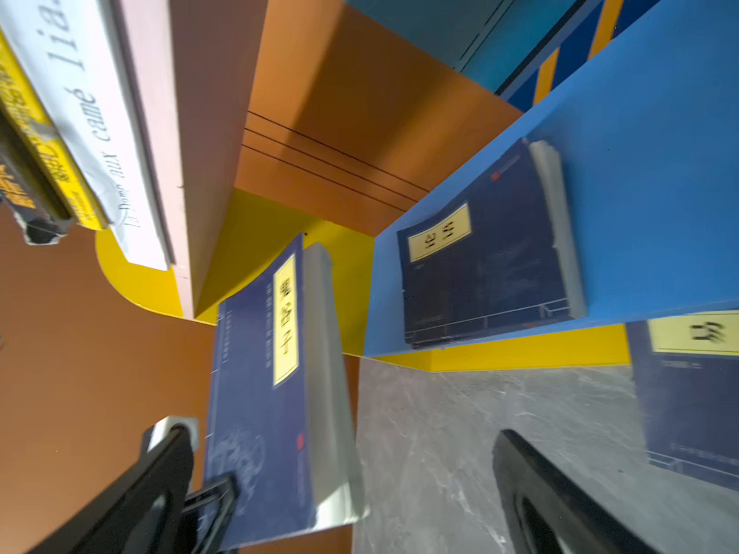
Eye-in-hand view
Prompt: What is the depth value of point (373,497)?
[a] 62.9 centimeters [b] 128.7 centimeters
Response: a

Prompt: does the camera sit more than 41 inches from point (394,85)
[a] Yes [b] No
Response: b

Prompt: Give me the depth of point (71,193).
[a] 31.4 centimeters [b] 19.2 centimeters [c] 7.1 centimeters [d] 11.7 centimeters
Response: d

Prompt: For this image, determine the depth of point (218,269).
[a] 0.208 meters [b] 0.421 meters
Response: b

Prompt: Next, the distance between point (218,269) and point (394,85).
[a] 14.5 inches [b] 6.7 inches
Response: a

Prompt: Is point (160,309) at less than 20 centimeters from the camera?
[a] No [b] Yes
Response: a

